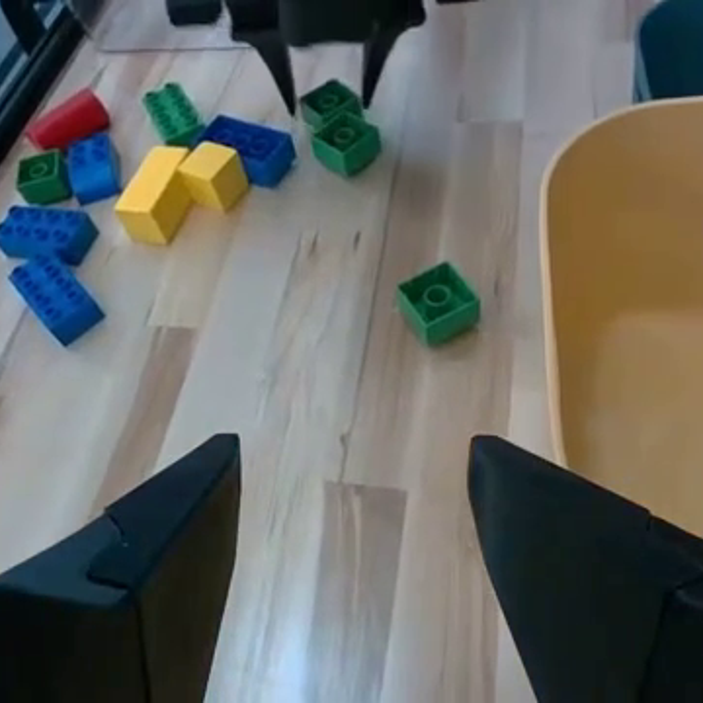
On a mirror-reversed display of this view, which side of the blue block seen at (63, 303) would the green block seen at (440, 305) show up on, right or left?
left
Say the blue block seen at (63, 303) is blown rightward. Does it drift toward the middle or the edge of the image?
the middle
